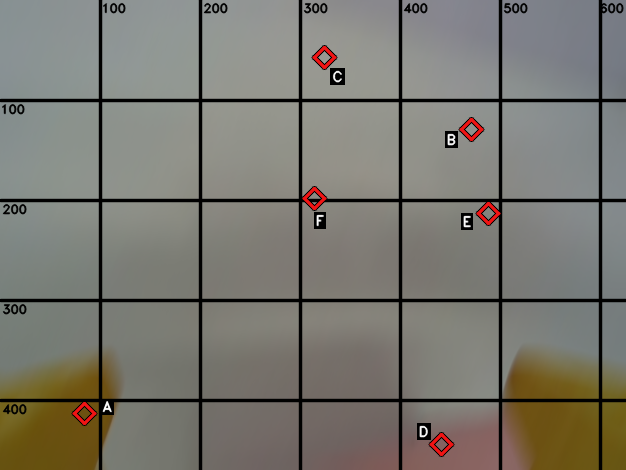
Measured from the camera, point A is 0.08 metres away.
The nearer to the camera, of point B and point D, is point D.
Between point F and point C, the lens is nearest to point F.
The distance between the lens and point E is 0.40 metres.
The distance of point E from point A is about 0.40 metres.
